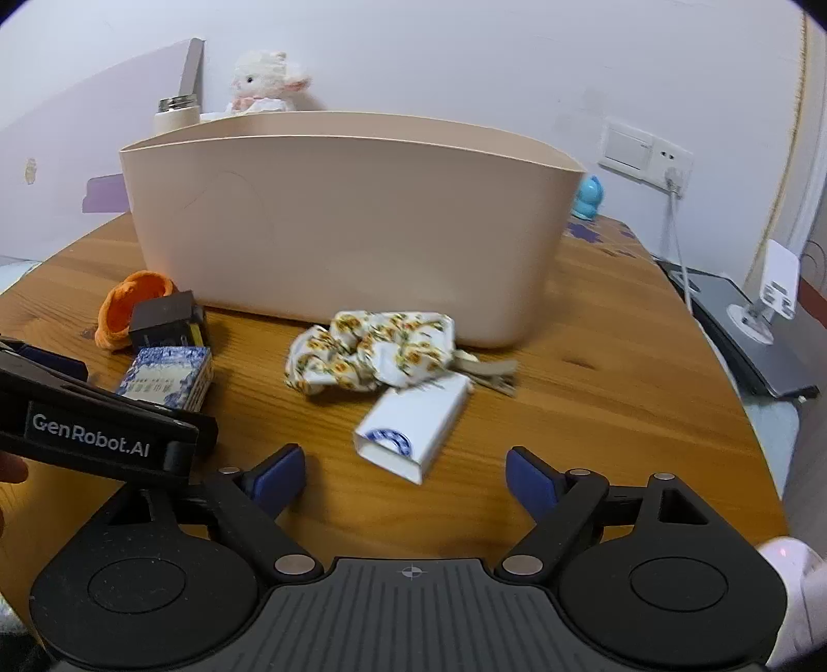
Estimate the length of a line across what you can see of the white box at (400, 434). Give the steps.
Actual span ≈ 4.6 cm
Edges: (381, 468), (430, 382)
Span in pixels = √((430 - 381)² + (468 - 382)²) = 99 px
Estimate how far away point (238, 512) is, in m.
0.072
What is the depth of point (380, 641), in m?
0.042
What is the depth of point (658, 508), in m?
0.068
